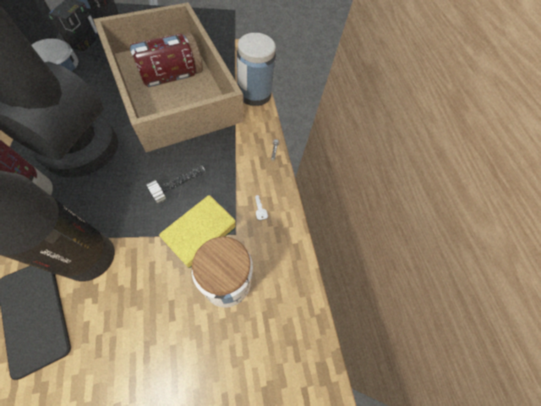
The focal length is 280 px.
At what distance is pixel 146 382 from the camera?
0.369 meters

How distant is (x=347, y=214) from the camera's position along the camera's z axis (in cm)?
87.5

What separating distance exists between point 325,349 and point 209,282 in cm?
21.6

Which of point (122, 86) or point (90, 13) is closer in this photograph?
point (122, 86)

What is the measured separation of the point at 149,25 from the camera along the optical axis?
0.613m

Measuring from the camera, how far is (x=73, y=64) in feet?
1.931

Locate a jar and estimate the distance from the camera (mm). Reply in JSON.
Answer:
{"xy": [222, 271], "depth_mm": 317}

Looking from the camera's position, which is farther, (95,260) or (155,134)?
(155,134)

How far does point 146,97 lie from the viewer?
58.0 centimetres

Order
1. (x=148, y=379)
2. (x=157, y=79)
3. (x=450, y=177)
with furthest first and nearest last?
(x=157, y=79) → (x=450, y=177) → (x=148, y=379)

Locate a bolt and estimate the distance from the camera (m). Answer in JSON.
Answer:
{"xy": [177, 181], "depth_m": 0.477}

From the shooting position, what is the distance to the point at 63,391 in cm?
35.7

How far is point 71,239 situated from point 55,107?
20.8 cm

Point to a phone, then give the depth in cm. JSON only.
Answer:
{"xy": [32, 320], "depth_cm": 38.1}

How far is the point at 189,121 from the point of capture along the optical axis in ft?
1.670

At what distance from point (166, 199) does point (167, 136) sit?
12.7 cm

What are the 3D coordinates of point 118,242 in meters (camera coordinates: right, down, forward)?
(-0.245, 0.064, 0.447)

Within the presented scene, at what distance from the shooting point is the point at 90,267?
0.386 metres

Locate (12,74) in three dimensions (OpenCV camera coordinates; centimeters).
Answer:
(-31.9, -15.8, 34.1)

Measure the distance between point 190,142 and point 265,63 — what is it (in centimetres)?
20.7
